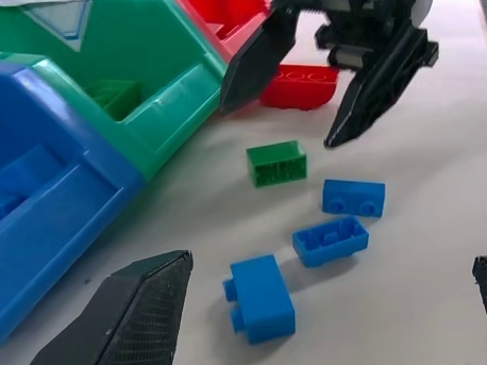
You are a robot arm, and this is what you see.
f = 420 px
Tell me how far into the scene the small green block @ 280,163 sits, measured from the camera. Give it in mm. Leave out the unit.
246

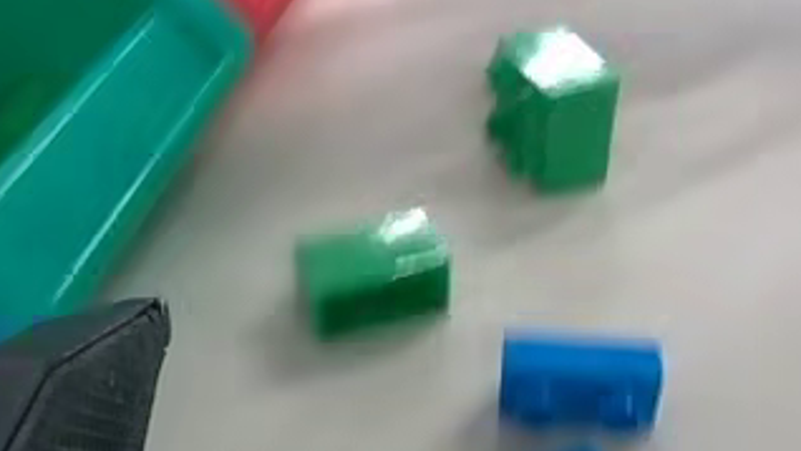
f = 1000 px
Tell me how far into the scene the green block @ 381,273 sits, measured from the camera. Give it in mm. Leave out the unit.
227

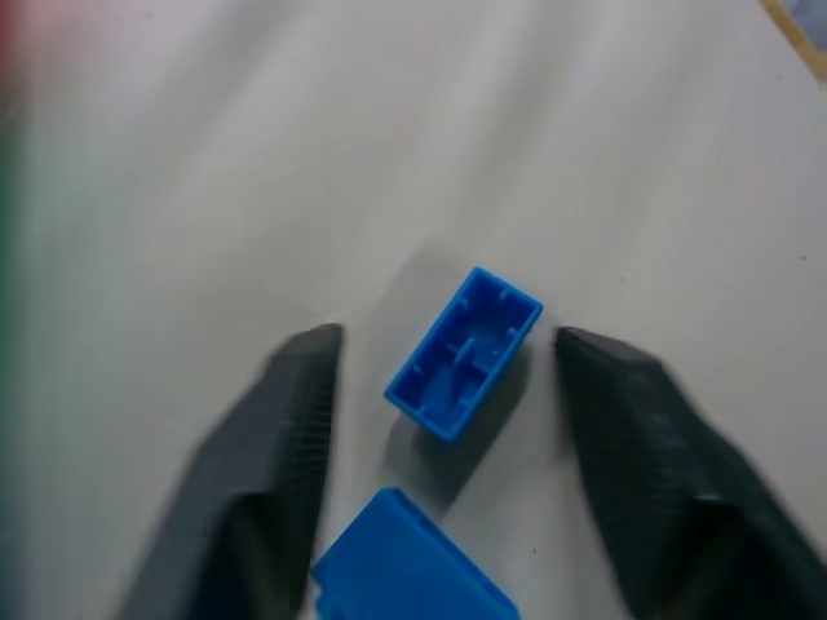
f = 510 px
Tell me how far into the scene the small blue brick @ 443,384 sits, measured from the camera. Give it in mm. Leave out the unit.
104

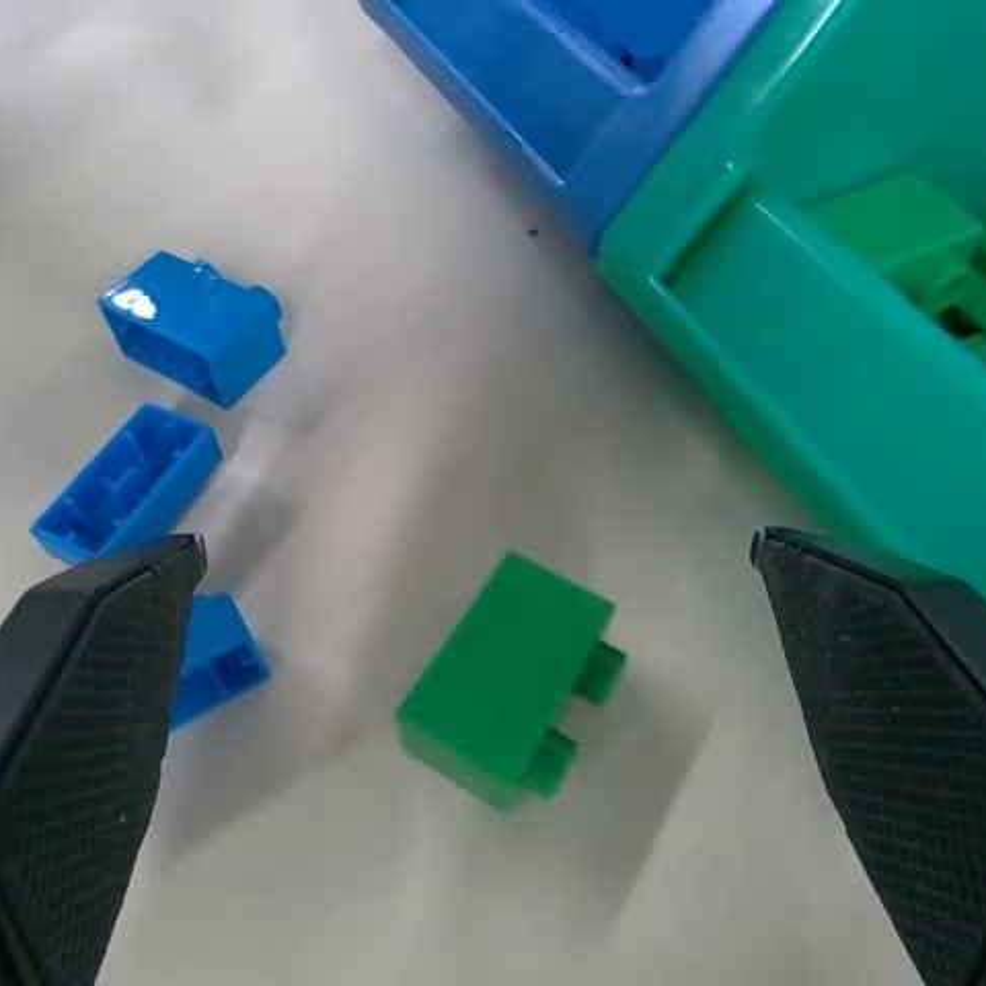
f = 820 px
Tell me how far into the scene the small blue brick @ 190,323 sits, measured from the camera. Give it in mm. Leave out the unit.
164

